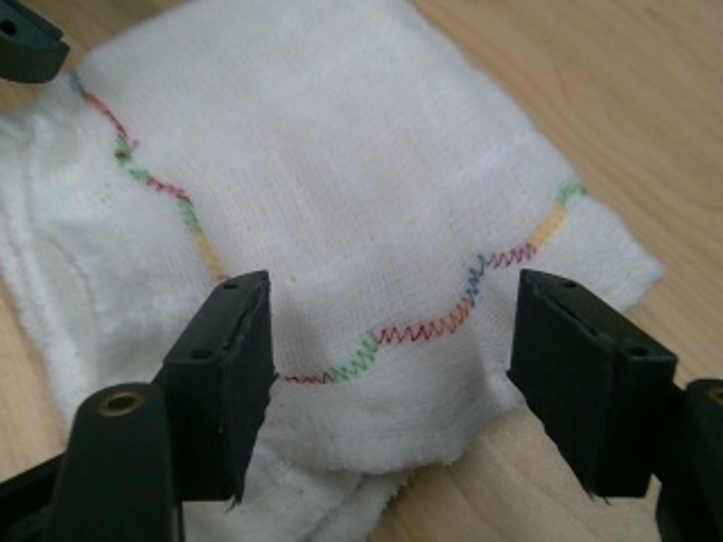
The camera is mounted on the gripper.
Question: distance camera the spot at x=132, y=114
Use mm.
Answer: Around 116 mm.

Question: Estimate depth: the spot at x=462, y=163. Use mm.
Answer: Around 116 mm.

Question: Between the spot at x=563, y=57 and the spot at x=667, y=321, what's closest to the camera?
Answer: The spot at x=667, y=321.

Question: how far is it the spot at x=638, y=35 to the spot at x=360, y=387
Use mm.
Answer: Around 194 mm.

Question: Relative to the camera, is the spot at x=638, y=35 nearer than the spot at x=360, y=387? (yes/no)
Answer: No.

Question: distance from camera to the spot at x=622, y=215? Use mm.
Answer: Around 156 mm.

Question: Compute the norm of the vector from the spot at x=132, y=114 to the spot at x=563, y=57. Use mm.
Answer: Around 157 mm.

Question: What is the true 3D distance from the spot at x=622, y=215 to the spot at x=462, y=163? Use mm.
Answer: Around 71 mm.

